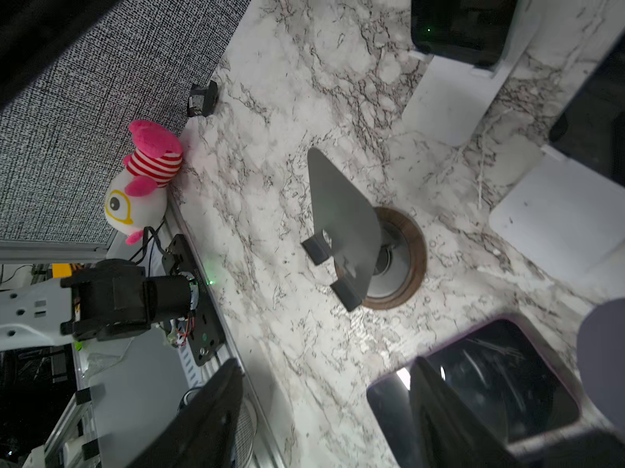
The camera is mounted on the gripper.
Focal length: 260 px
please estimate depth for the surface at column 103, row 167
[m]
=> 0.538 metres
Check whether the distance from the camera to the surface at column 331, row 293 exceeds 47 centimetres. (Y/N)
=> N
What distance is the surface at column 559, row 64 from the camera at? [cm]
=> 18.9 centimetres
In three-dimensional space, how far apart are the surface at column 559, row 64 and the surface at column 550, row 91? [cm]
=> 2.0 centimetres
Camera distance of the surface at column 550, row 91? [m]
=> 0.191 metres
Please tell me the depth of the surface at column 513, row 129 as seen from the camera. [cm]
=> 20.3 centimetres
